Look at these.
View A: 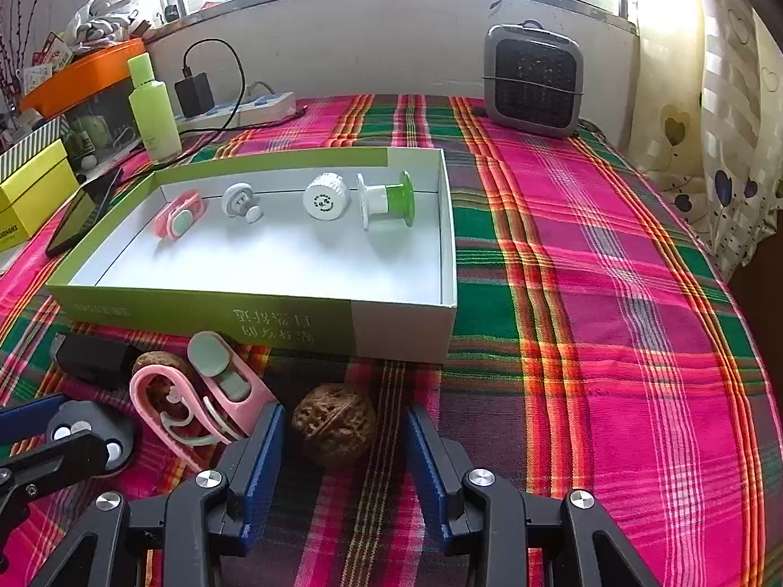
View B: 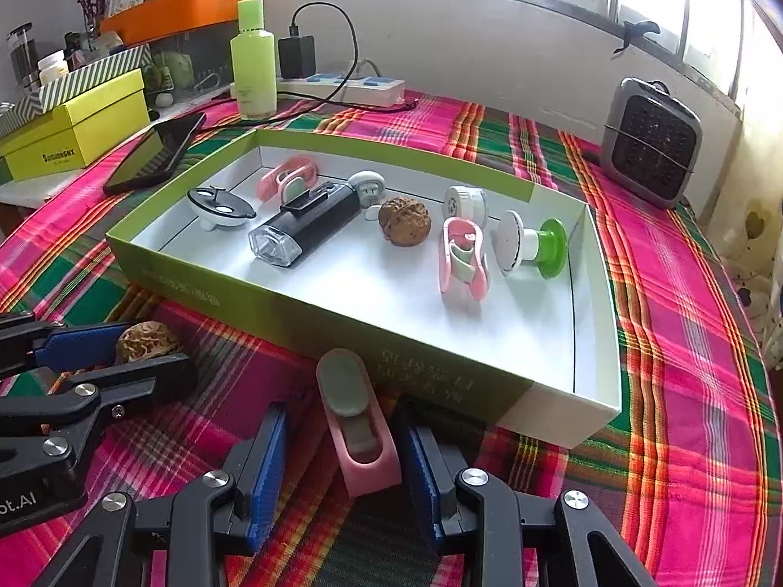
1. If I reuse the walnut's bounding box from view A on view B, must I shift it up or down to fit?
Up
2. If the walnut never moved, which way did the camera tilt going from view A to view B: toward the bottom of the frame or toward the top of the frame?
Toward the bottom of the frame
